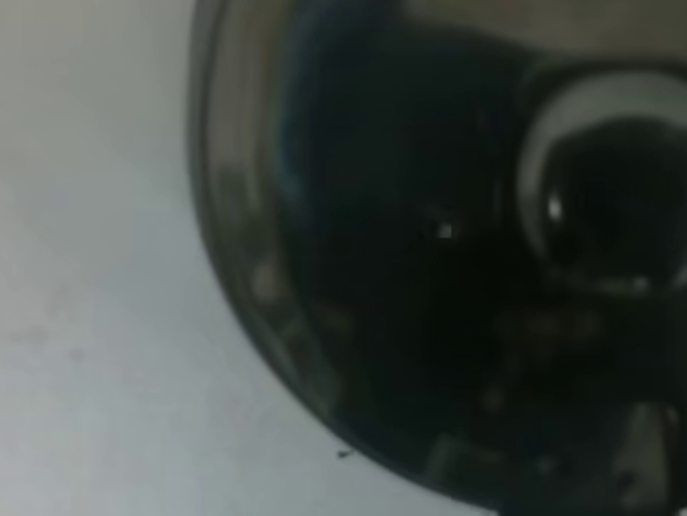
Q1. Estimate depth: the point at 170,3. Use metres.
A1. 0.213

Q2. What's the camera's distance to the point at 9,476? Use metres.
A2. 0.229

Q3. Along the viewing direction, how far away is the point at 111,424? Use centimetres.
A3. 22.7

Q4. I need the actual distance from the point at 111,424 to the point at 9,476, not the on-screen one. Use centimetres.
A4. 2.1

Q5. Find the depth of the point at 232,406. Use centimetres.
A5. 22.6

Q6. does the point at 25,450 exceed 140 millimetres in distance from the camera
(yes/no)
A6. yes

